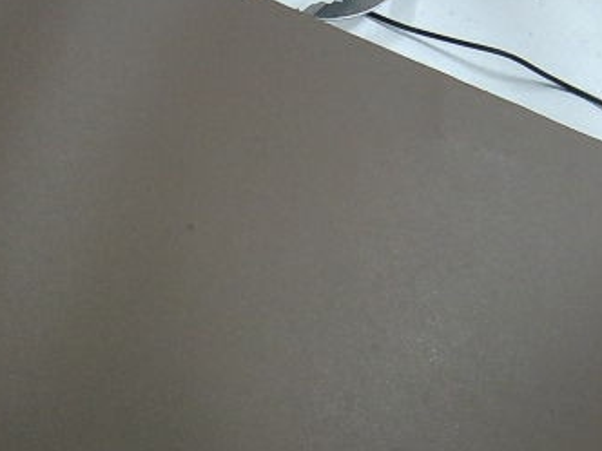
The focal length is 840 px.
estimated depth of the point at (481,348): 28.4 cm
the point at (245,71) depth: 31.0 cm
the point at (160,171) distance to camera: 27.3 cm
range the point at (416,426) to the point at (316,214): 7.8 cm
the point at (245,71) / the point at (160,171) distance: 5.9 cm
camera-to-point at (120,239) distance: 25.5 cm
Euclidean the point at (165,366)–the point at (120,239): 4.3 cm
